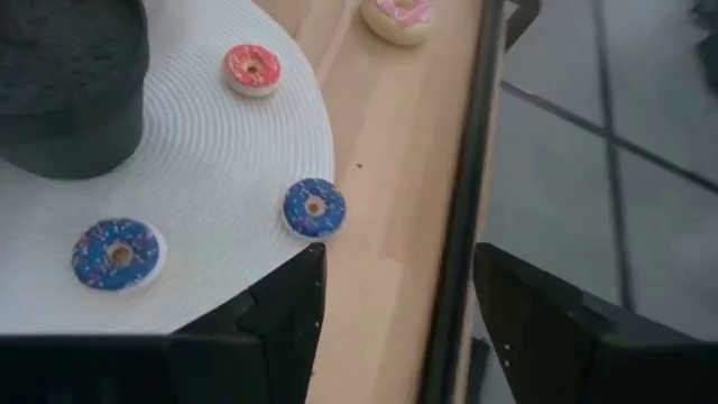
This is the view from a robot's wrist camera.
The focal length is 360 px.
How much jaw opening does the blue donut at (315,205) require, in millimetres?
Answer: 47 millimetres.
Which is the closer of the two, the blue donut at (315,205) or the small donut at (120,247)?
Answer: The small donut.
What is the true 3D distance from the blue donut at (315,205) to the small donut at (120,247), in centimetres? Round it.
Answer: 13 centimetres.
